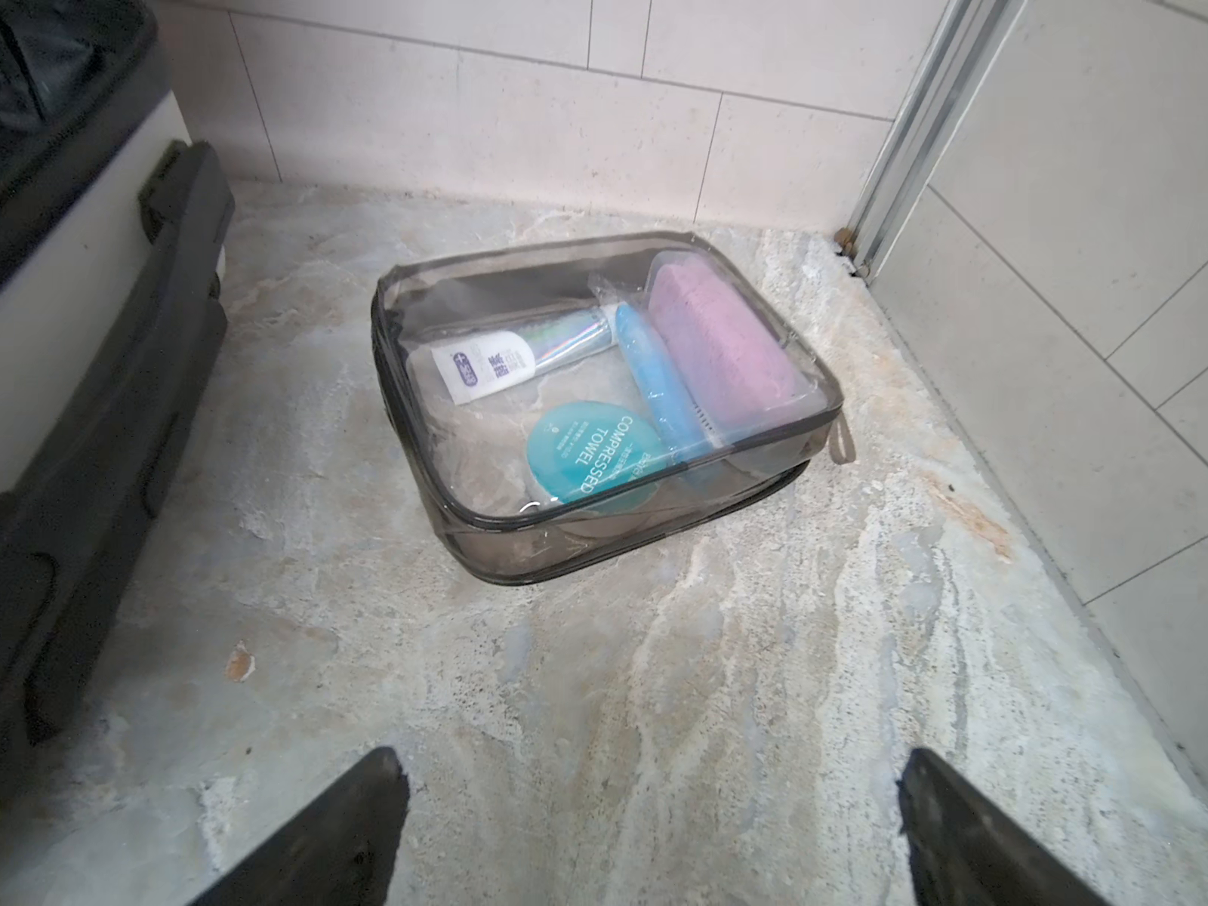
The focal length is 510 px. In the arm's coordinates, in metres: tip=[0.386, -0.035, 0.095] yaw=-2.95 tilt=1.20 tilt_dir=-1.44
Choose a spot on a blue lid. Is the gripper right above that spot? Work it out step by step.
Blue lid: at (593, 448)
Spot straight below the gripper: (595, 854)
Error right in the image: about -0.009 m
Error up in the image: about 0.135 m
Image right, in the arm's axes = (cos(yaw), sin(yaw)) = (cos(-2.95), sin(-2.95)) = (-0.982, -0.190)
Image up, in the arm's axes = (-sin(yaw), cos(yaw)) = (0.190, -0.982)
Move = error right * image right + error up * image up = -0.009 * (-0.982, -0.190) + 0.135 * (0.190, -0.982) = (0.034, -0.131) m
Goal = tip + move = (0.386, -0.035) + (0.034, -0.131) = (0.420, -0.166) m
Distance to move = sqrt(0.034^2 + (-0.131)^2) = 0.135 m
Lined up (within 0.02 m)? 0.135 >= 0.02, so no
